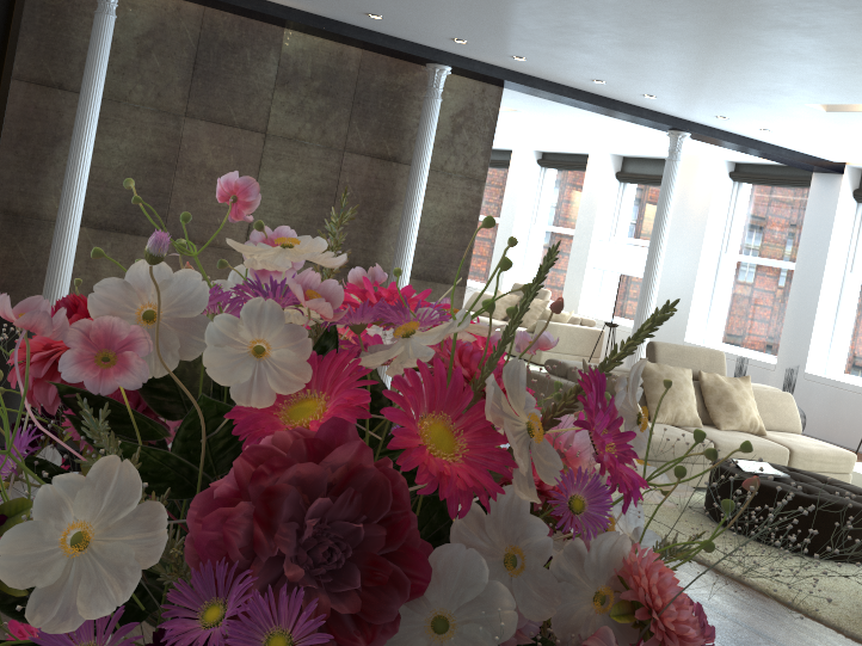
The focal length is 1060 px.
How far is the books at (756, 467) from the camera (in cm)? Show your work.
Opposite edges: (733, 459), (786, 477)
Physical size: about 35.2 cm
Apparent size = sqrt((786 - 733)^2 + (477 - 459)^2) = 56 px
Depth = focal length * physical size / apparent size = 1060 * 35.2 / 56 = 666.3 cm
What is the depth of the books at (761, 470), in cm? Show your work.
Opposite edges: (736, 465), (787, 473)
Physical size: about 32.5 cm
Apparent size = sqrt((787 - 736)^2 + (473 - 465)^2) = 52 px
Depth = focal length * physical size / apparent size = 1060 * 32.5 / 52 = 662.5 cm
